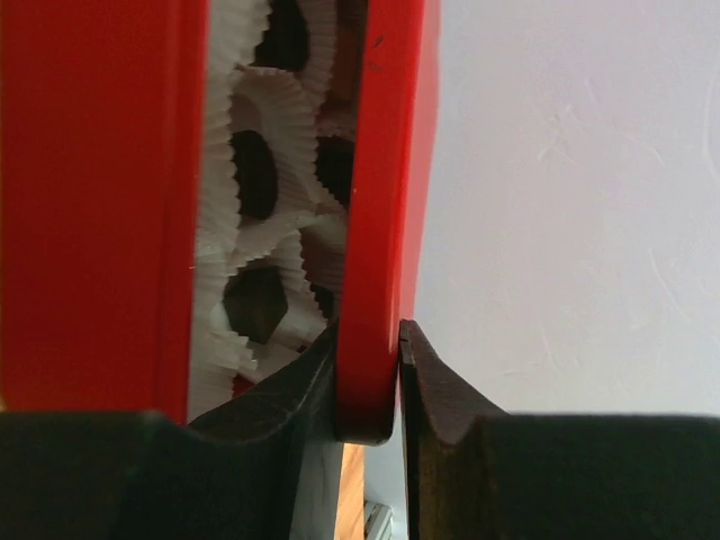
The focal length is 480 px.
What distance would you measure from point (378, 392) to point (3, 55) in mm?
123

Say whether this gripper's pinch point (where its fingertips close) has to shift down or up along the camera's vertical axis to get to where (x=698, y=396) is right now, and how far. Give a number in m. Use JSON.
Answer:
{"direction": "down", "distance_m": 0.087}

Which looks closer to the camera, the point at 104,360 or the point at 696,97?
the point at 104,360

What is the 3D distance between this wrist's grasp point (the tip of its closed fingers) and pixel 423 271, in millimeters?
301

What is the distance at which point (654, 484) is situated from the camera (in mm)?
30

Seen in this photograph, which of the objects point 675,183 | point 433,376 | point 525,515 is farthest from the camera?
point 675,183

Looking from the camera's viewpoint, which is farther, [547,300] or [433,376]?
[547,300]

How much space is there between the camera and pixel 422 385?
0.091 m

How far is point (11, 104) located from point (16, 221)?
0.029 meters

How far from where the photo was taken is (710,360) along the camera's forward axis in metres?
0.371

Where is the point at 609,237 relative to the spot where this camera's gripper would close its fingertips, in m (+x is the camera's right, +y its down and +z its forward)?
(0.195, -0.044, 0.224)

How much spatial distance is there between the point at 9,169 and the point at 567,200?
0.359 metres

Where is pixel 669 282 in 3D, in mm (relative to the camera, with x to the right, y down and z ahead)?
(246, 10, 366)

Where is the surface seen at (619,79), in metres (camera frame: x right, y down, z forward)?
(0.189, -0.139, 0.338)

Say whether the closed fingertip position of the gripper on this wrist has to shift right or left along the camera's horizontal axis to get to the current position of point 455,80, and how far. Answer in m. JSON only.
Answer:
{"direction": "right", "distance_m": 0.072}

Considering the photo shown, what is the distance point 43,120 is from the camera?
124 mm

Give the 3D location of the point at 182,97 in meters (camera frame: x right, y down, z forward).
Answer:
(-0.042, -0.042, 0.119)

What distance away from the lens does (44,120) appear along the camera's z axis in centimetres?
12.4

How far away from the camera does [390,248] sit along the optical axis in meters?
0.109

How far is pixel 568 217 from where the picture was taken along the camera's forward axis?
381 mm

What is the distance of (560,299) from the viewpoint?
0.404 meters

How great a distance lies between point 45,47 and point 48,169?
29mm

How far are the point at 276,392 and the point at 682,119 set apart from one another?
0.369m

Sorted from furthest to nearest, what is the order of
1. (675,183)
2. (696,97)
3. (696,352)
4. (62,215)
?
(696,352)
(675,183)
(696,97)
(62,215)

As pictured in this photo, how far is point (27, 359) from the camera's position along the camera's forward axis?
0.134 metres

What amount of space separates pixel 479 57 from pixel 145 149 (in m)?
0.319
